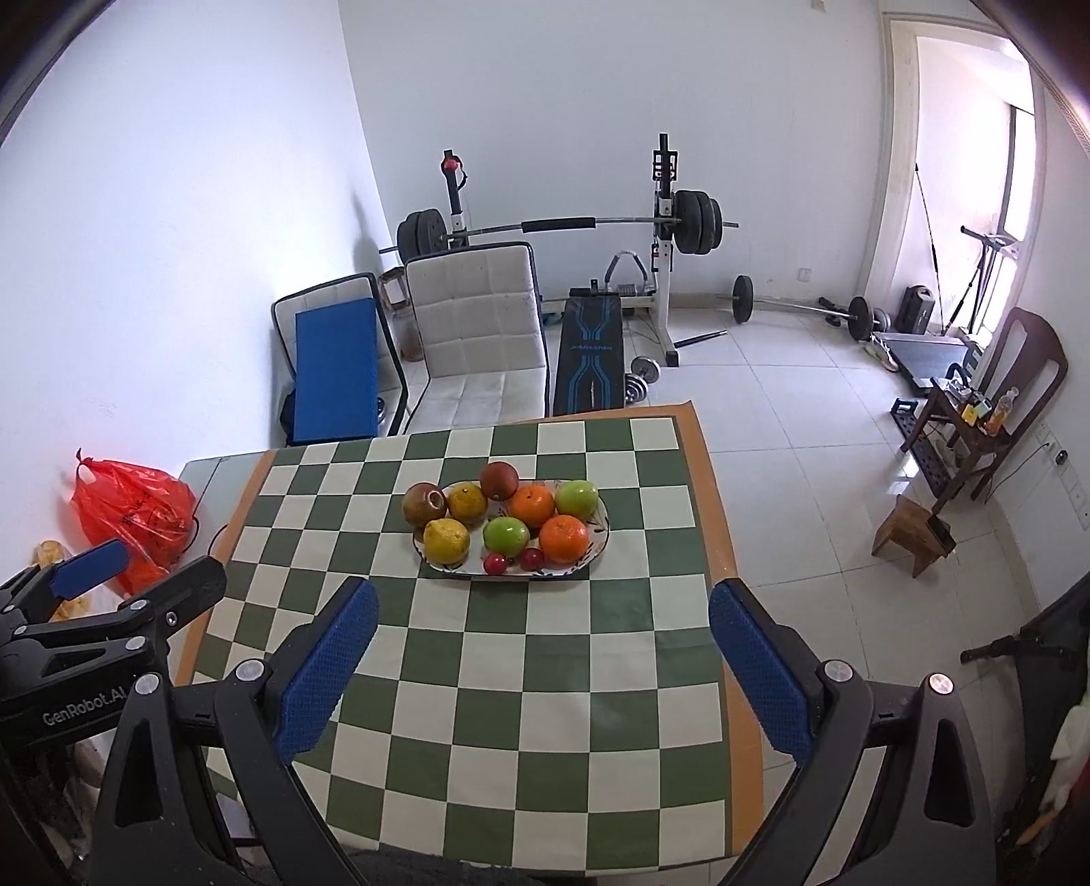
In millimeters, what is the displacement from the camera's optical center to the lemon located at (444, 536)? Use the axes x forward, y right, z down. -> 523, -124, 94
